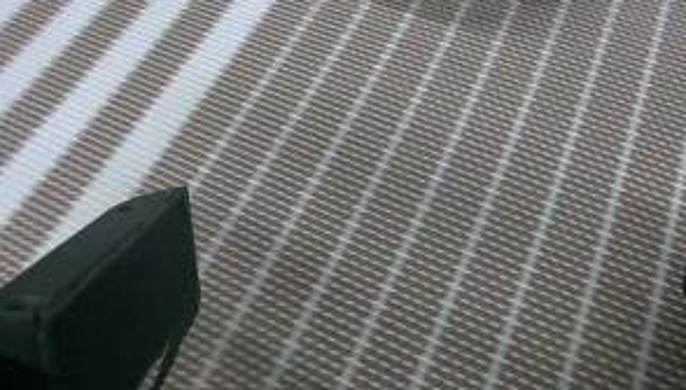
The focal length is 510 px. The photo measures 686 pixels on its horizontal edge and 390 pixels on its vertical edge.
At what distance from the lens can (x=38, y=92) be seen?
14.0 cm

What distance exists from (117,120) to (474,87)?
90 millimetres

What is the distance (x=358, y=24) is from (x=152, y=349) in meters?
0.097

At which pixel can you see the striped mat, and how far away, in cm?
[428, 178], 11.6 cm

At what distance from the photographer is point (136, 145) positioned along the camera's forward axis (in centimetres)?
12.9

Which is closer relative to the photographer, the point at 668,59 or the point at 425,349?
the point at 425,349

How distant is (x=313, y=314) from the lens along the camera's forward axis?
106 millimetres

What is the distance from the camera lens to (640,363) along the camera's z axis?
94 mm

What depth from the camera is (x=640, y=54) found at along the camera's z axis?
0.402 ft

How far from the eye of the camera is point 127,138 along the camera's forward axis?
130 millimetres

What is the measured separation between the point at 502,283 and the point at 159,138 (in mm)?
88

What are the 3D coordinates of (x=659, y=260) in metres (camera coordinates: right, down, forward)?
(0.067, 0.014, 0.101)

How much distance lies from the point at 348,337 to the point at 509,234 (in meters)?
0.040

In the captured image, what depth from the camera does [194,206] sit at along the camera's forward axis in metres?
0.120

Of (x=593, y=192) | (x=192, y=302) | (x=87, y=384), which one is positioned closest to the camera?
(x=87, y=384)

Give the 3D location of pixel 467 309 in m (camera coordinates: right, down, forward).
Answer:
(0.026, 0.023, 0.103)

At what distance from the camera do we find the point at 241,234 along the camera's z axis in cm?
11.6

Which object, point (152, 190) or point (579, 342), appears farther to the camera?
point (152, 190)
